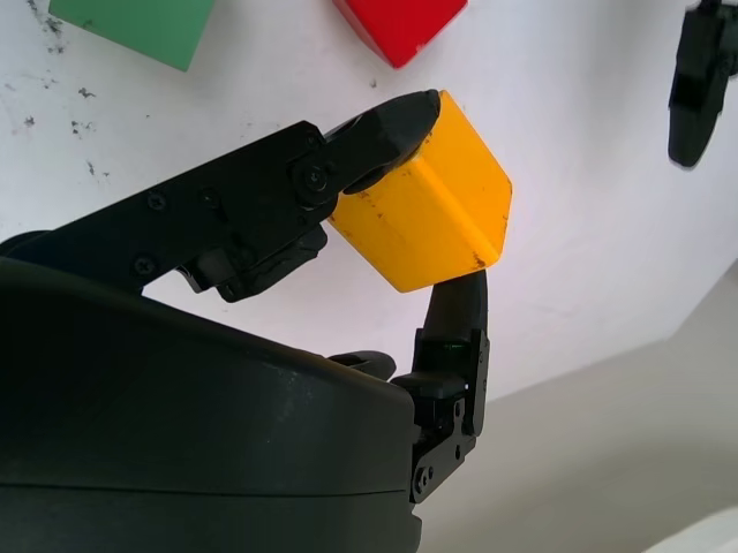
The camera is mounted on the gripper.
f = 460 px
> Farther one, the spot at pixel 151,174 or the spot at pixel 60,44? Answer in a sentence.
Of the spot at pixel 151,174 and the spot at pixel 60,44, the more distant from the viewpoint is the spot at pixel 151,174.
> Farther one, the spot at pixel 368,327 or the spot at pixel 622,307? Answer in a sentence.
Of the spot at pixel 368,327 and the spot at pixel 622,307, the more distant from the viewpoint is the spot at pixel 622,307.
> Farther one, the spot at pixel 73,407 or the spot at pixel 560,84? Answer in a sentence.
Of the spot at pixel 73,407 and the spot at pixel 560,84, the more distant from the viewpoint is the spot at pixel 560,84.
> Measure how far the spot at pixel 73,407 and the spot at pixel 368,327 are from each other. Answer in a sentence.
The segment joining the spot at pixel 73,407 and the spot at pixel 368,327 has a length of 0.409m.
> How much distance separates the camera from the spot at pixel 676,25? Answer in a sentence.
The spot at pixel 676,25 has a depth from the camera of 0.336m.
